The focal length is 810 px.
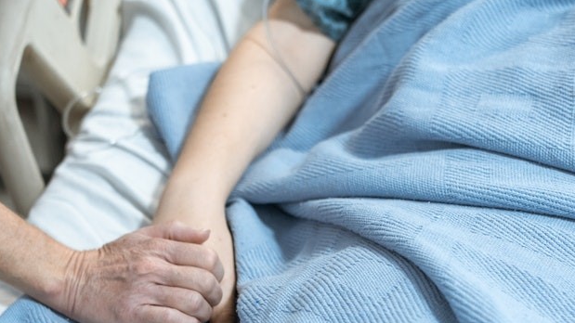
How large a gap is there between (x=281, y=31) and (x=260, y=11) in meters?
0.17

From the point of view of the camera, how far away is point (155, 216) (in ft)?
3.28

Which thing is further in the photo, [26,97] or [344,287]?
[26,97]

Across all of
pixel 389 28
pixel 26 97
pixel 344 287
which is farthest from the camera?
pixel 26 97

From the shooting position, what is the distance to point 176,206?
38.6 inches

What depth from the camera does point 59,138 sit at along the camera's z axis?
160 cm

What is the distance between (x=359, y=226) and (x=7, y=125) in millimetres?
472

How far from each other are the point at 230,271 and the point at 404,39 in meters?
0.38

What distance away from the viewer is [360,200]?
861mm

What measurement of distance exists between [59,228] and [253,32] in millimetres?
419

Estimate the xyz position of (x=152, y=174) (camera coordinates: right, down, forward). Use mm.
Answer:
(-190, 18, 1130)

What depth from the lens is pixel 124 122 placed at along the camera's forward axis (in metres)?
1.20

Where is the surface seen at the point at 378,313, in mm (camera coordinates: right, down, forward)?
(79, 134, 730)

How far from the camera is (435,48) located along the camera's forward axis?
3.24 feet

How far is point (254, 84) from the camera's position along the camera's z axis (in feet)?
3.73

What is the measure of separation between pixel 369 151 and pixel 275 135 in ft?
0.81

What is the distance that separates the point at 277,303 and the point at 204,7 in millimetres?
759

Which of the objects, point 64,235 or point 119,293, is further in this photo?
point 64,235

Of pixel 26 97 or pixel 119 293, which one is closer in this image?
pixel 119 293

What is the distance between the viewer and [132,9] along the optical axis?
1.42 metres

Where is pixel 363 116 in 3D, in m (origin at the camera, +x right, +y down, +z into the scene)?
(0.10, -0.06, 1.05)

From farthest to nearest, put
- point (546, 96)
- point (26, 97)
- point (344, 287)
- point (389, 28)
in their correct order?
point (26, 97), point (389, 28), point (546, 96), point (344, 287)

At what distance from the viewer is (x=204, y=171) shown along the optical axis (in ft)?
3.35
